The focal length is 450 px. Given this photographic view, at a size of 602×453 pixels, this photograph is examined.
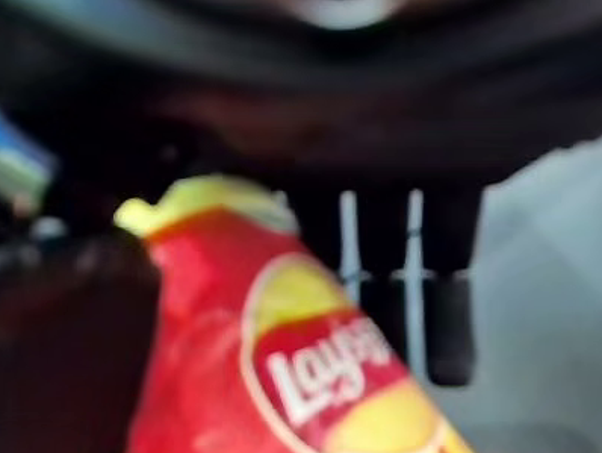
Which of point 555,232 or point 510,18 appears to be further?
point 555,232

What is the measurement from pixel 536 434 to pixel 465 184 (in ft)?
0.691

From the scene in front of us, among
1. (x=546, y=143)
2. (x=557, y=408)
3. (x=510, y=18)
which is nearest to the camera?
(x=510, y=18)

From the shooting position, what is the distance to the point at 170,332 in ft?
0.287

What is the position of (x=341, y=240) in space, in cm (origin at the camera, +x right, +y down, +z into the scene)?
(1.1, 0.4, 12.3)

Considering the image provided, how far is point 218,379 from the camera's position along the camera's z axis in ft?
0.268

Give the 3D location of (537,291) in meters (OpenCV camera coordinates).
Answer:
(0.141, 0.038, 0.256)

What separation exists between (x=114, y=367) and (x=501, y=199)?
0.847ft

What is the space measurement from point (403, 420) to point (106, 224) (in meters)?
0.063

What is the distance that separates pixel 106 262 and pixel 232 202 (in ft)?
0.089

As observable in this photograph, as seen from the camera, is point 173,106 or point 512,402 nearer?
point 173,106

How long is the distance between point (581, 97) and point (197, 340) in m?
0.073

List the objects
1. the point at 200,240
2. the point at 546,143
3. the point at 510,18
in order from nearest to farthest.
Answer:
1. the point at 510,18
2. the point at 546,143
3. the point at 200,240

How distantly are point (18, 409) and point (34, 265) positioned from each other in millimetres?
23

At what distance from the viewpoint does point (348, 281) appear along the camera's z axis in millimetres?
141

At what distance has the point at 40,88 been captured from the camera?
0.229 feet

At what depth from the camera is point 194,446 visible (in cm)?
8.2

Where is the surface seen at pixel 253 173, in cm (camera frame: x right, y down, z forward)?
(-0.8, -0.9, 8.8)

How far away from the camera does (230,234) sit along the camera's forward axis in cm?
9.5

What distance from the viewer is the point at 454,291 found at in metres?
0.130

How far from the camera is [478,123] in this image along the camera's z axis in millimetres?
69

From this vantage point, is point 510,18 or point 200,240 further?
point 200,240

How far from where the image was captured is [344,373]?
8.4 cm
